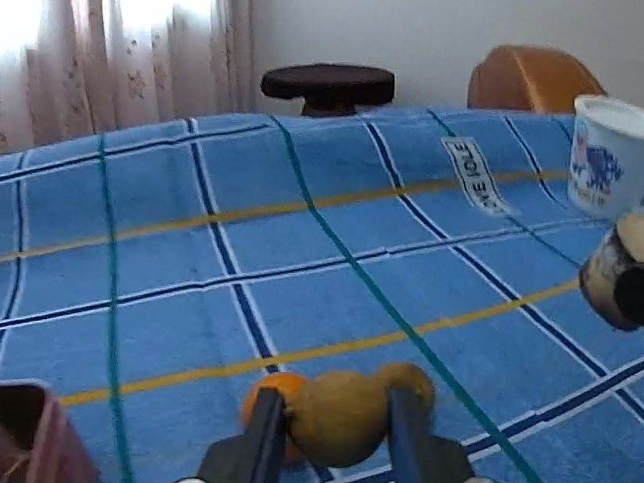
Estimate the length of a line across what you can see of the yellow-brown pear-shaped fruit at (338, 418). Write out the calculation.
Actual size ≈ 2.4 cm
Edge pixels: (338, 371), (338, 466)
Size in pixels = 466 − 371 = 95 px
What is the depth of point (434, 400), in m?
0.206
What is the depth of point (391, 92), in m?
1.962
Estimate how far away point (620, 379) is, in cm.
21.4
